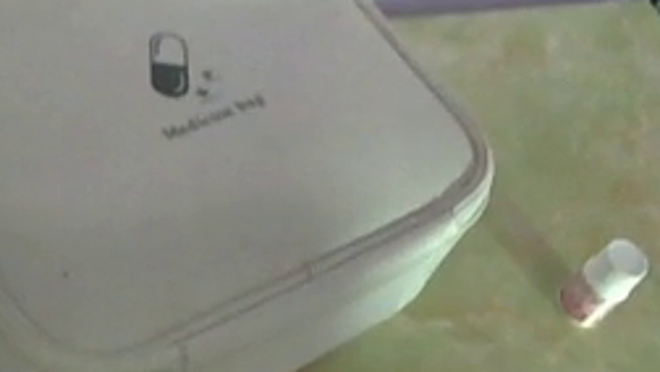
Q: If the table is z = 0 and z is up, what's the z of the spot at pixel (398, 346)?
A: It's 0.0 centimeters up.
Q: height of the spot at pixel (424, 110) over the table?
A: Its height is 9.2 centimeters.
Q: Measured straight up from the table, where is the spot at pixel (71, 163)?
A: Its height is 9.0 centimeters.
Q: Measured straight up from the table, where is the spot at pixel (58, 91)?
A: Its height is 9.0 centimeters.
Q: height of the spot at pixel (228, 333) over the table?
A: Its height is 8.5 centimeters.
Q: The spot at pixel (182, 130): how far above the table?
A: It's 9.0 centimeters up.
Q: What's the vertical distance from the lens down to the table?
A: The camera is at 41.1 centimeters.
